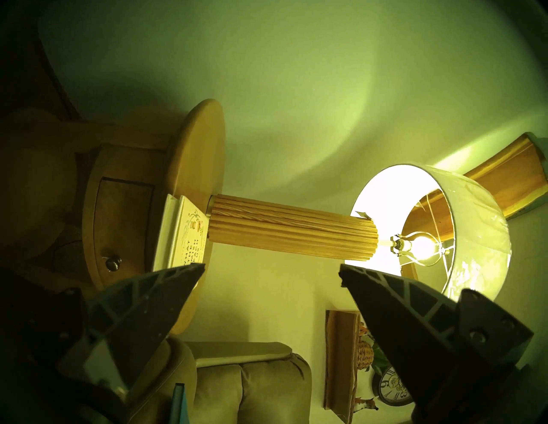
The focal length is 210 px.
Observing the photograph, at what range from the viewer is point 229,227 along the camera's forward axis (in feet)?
1.526

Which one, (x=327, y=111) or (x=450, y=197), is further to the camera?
(x=327, y=111)

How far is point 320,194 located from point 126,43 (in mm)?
974

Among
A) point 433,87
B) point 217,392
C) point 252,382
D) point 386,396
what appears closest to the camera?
point 433,87

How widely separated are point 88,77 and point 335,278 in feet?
5.170

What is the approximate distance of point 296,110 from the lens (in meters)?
0.604

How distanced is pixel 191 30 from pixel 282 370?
1.076 meters

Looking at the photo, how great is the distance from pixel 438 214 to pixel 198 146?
110.8 centimetres

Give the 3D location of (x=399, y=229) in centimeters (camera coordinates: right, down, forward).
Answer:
(52.0, 7.5, 81.5)

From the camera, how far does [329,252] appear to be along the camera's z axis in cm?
50.9

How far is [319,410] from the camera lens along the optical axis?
1.040 meters

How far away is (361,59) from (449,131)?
0.403m

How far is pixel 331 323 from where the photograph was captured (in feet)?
4.043

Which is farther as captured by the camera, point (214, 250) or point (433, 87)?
point (214, 250)

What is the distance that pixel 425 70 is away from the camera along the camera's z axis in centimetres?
41.9

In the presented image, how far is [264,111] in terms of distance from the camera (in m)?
0.619

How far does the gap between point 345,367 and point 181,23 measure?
1.558 m

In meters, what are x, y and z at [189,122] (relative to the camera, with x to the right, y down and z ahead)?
(-0.112, -0.119, 0.269)

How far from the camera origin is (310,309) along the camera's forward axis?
126.0 centimetres

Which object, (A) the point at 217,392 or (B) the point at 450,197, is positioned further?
(A) the point at 217,392

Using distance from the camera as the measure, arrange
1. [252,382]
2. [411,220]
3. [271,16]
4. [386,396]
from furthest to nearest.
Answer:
[386,396], [411,220], [252,382], [271,16]

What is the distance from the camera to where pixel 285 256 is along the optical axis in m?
1.351

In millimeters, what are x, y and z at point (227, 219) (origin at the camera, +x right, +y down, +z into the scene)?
(-100, 20, 463)
